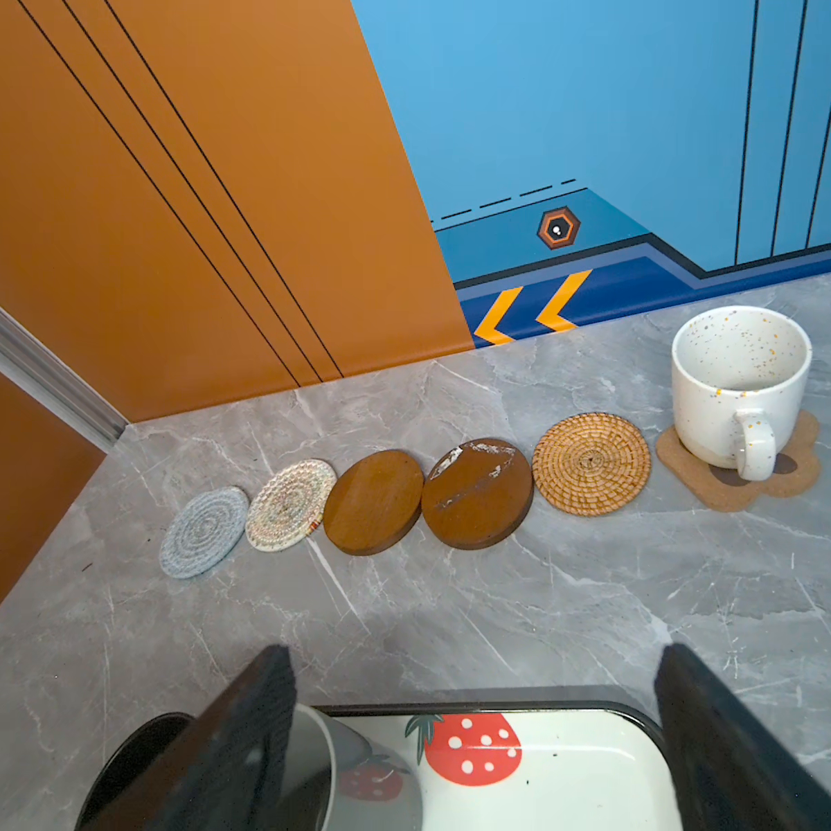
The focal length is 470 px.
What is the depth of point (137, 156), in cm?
48.5
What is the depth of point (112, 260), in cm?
56.7
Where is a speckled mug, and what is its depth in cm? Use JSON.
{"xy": [739, 347], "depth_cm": 38.2}
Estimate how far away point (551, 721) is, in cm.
30.2
